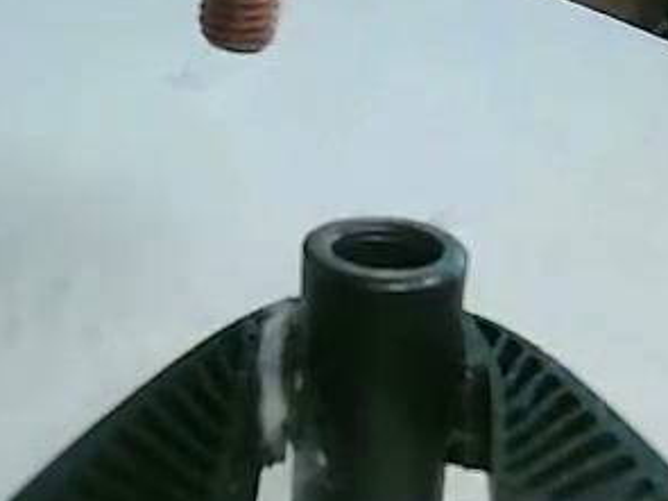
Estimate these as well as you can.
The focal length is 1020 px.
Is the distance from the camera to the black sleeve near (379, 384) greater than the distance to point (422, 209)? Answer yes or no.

No.

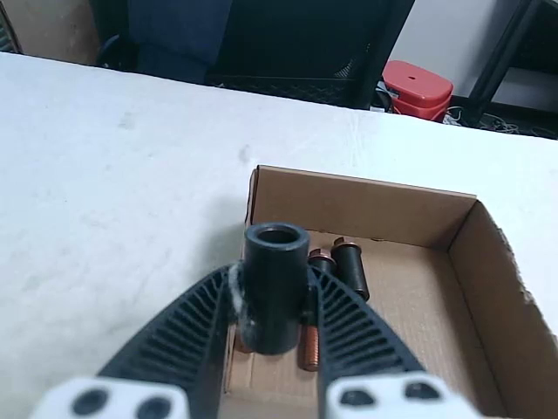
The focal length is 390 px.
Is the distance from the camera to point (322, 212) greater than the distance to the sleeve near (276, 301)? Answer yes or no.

Yes.

